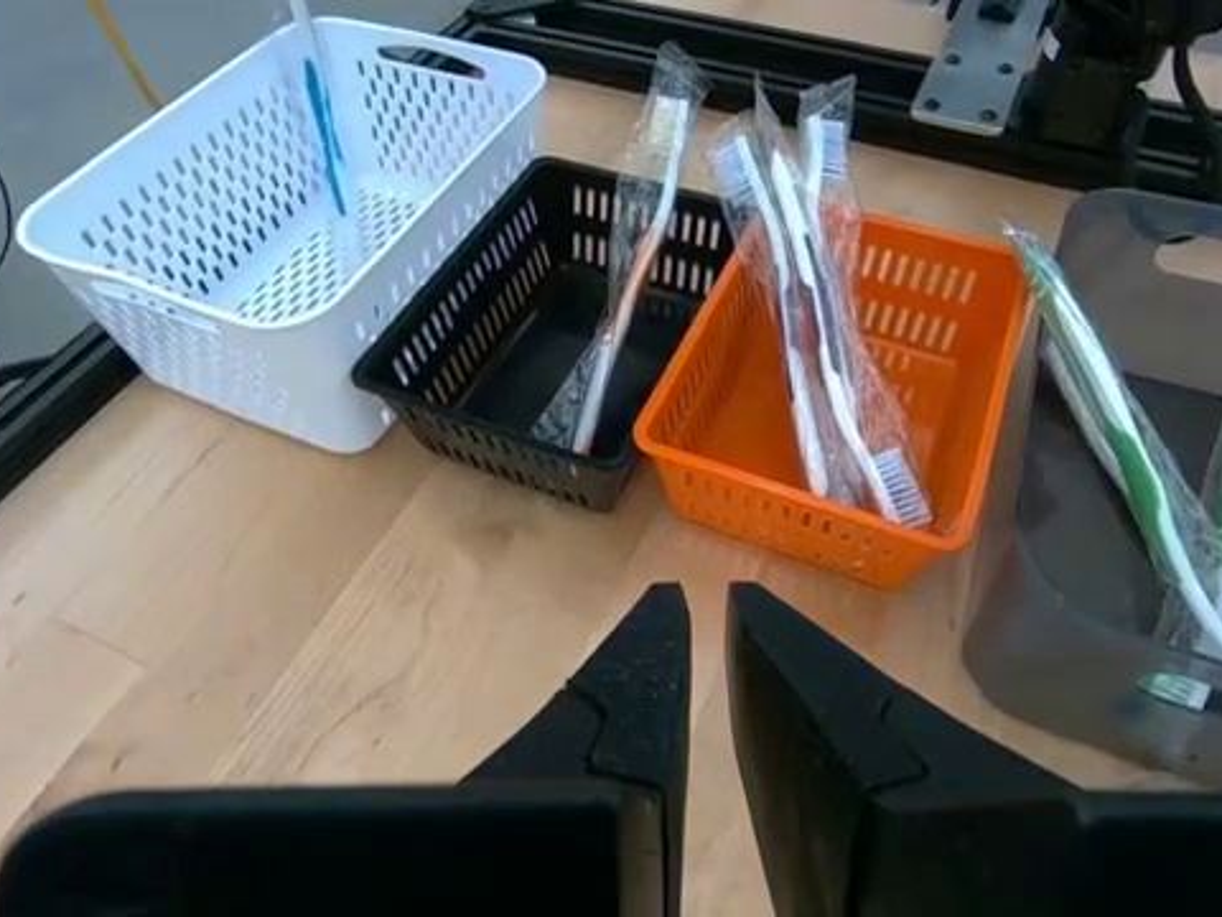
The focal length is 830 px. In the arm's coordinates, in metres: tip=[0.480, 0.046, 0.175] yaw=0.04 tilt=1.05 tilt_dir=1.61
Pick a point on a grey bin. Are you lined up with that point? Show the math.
Grey bin: at (1060, 650)
Where the gripper would land if lowered vertically: (659, 908)
Offset right in the picture ≈ 0.110 m
Offset up in the picture ≈ 0.051 m
Picture right, in the arm's axes = (cos(yaw), sin(yaw)) = (cos(0.04), sin(0.04)) = (0.999, 0.040)
Picture up, in the arm's axes = (-sin(yaw), cos(yaw)) = (-0.040, 0.999)
Move = offset right * picture right + offset up * picture up = 0.110 * (0.999, 0.040) + 0.051 * (-0.040, 0.999) = (0.108, 0.055) m
Target = tip + move = (0.480, 0.046) + (0.108, 0.055) = (0.588, 0.101) m
Distance to move = sqrt(0.108^2 + 0.055^2) = 0.121 m
Lined up (within 0.02 m)? 0.121 >= 0.02, so no
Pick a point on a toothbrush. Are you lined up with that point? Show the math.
Toothbrush: at (675, 113)
Where the gripper would land if lowered vertically: (659, 908)
Offset right in the picture ≈ 0.012 m
Offset up in the picture ≈ 0.292 m
Picture right, in the arm's axes = (cos(yaw), sin(yaw)) = (cos(0.04), sin(0.04)) = (0.999, 0.040)
Picture up, in the arm's axes = (-sin(yaw), cos(yaw)) = (-0.040, 0.999)
Move = offset right * picture right + offset up * picture up = 0.012 * (0.999, 0.040) + 0.292 * (-0.040, 0.999) = (0.000, 0.292) m
Target = tip + move = (0.480, 0.046) + (0.000, 0.292) = (0.480, 0.338) m
Distance to move = sqrt(0.000^2 + 0.292^2) = 0.292 m
Lined up (within 0.02 m)? 0.292 >= 0.02, so no
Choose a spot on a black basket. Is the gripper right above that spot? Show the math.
Black basket: at (472, 357)
Where the gripper would land if lowered vertically: (659, 908)
Offset right in the picture ≈ -0.077 m
Offset up in the picture ≈ 0.213 m
Picture right, in the arm's axes = (cos(yaw), sin(yaw)) = (cos(0.04), sin(0.04)) = (0.999, 0.040)
Picture up, in the arm's axes = (-sin(yaw), cos(yaw)) = (-0.040, 0.999)
Move = offset right * picture right + offset up * picture up = -0.077 * (0.999, 0.040) + 0.213 * (-0.040, 0.999) = (-0.085, 0.210) m
Target = tip + move = (0.480, 0.046) + (-0.085, 0.210) = (0.395, 0.256) m
Distance to move = sqrt((-0.085)^2 + 0.210^2) = 0.227 m
Lined up (within 0.02 m)? 0.227 >= 0.02, so no
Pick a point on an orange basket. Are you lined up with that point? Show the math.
Orange basket: at (940, 291)
Where the gripper would land if lowered vertically: (659, 908)
Offset right in the picture ≈ 0.122 m
Offset up in the picture ≈ 0.222 m
Picture right, in the arm's axes = (cos(yaw), sin(yaw)) = (cos(0.04), sin(0.04)) = (0.999, 0.040)
Picture up, in the arm's axes = (-sin(yaw), cos(yaw)) = (-0.040, 0.999)
Move = offset right * picture right + offset up * picture up = 0.122 * (0.999, 0.040) + 0.222 * (-0.040, 0.999) = (0.113, 0.227) m
Target = tip + move = (0.480, 0.046) + (0.113, 0.227) = (0.593, 0.273) m
Distance to move = sqrt(0.113^2 + 0.227^2) = 0.254 m
Lined up (within 0.02 m)? 0.254 >= 0.02, so no
